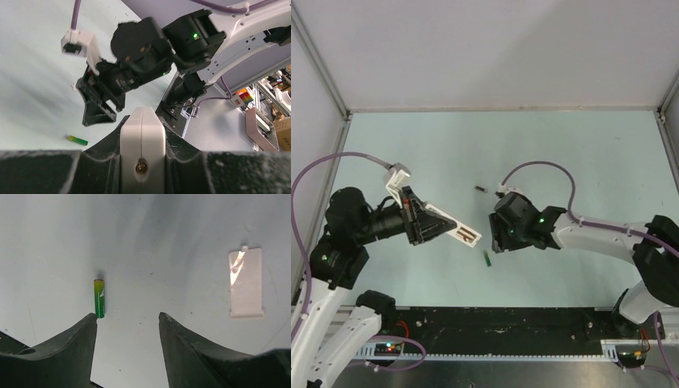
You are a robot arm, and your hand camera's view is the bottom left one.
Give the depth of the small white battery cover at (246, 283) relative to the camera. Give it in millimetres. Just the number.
158
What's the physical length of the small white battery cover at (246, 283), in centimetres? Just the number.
6.5
